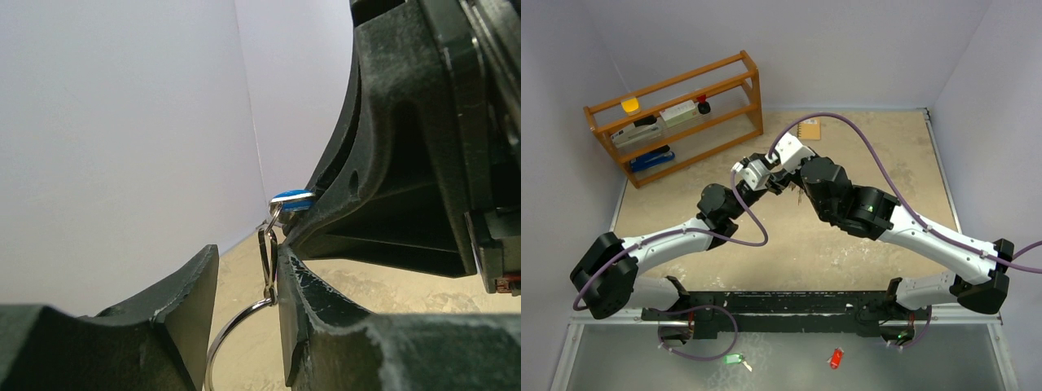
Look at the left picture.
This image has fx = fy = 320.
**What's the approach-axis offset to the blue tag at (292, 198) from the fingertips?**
Roughly 13 mm.

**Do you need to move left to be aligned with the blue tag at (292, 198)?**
no

